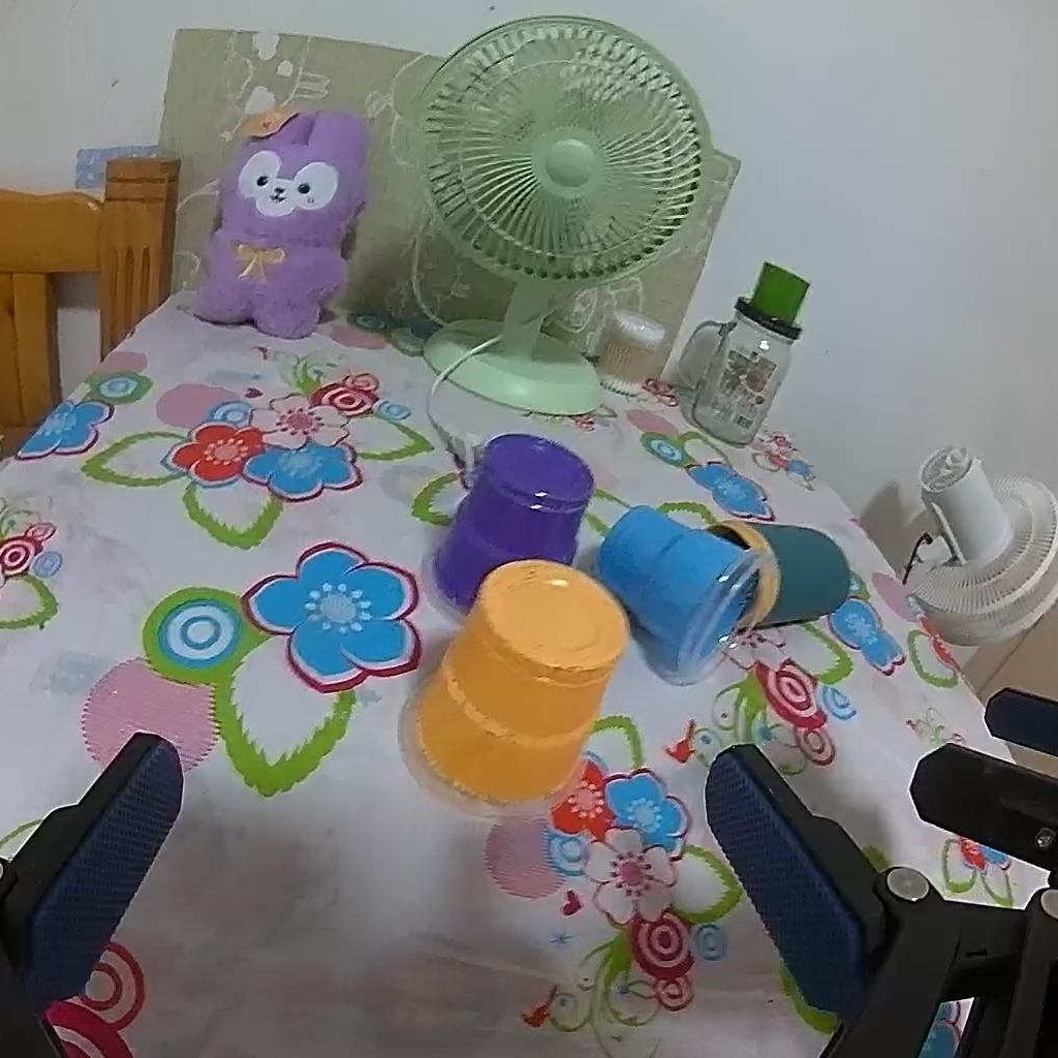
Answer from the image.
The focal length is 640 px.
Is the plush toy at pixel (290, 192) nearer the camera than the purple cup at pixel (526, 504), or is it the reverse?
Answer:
purple cup
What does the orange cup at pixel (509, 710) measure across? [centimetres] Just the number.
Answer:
5.7
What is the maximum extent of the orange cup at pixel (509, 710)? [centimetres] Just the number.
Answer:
9.2
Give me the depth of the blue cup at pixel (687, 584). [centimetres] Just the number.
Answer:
29.1
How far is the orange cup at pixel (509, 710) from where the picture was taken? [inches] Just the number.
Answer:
8.1
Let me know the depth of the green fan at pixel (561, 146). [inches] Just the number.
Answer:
14.0
